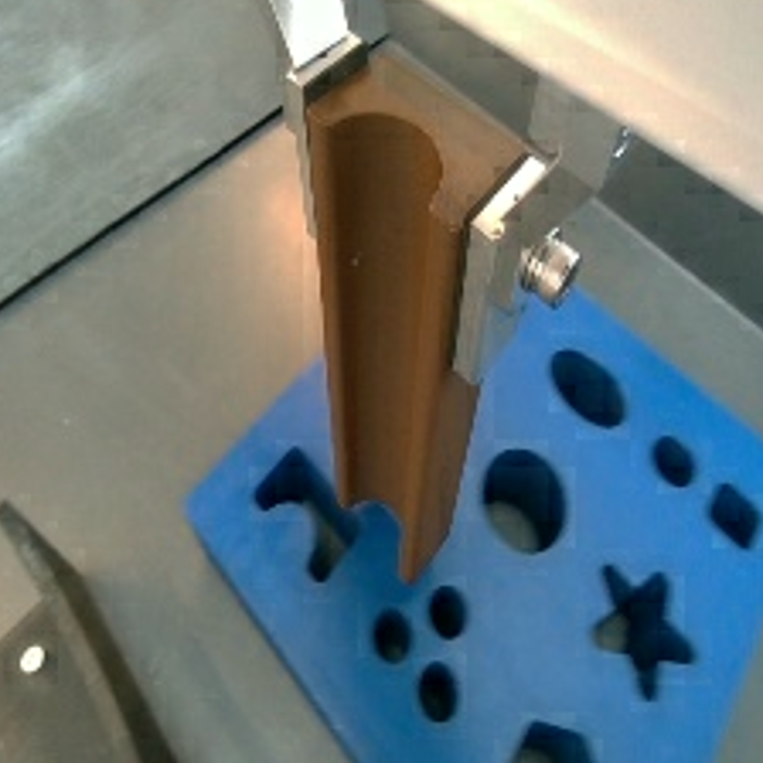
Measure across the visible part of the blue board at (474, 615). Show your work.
Actual size ≈ 23.0 cm
Edges: (348, 751), (690, 386)
Apparent size = √((690 - 348)² + (751 - 386)²) = 500 px
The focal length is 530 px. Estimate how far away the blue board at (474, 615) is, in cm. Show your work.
Distance from the camera = focal length × actual size / apparent size = 530 × 23.0 / 500 = 24.4 cm
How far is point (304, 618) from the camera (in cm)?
23.7
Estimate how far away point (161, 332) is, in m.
0.36
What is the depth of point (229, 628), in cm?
28.2
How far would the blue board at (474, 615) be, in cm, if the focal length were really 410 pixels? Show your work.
Distance from the camera = focal length × actual size / apparent size = 410 × 23.0 / 500 = 18.9 cm
